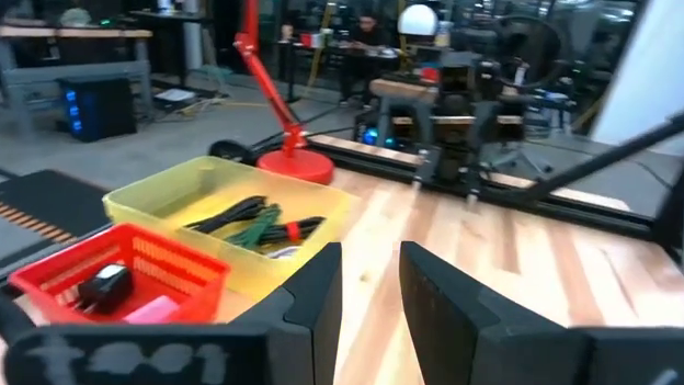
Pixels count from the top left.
Query: From pixel (49, 250), how far is pixel (6, 102)?
A) 1.88 m
B) 0.86 m
Result: A)
Query: Pixel (19, 315) — depth?
A) 0.18 m
B) 0.31 m
C) 0.06 m
D) 0.11 m
Result: B)
Query: distance from camera to pixel (191, 253)?
A) 0.66 m
B) 2.25 m
C) 1.21 m
D) 0.35 m
Result: D)
Query: Find the distance between pixel (19, 315) and pixel (308, 68).
A) 1.14 m
B) 4.57 m
C) 2.88 m
D) 1.81 m
Result: B)
Query: Tell me how far it is between pixel (459, 310) and pixel (191, 253).
A) 0.34 m
B) 0.04 m
C) 0.17 m
D) 0.08 m
Result: A)
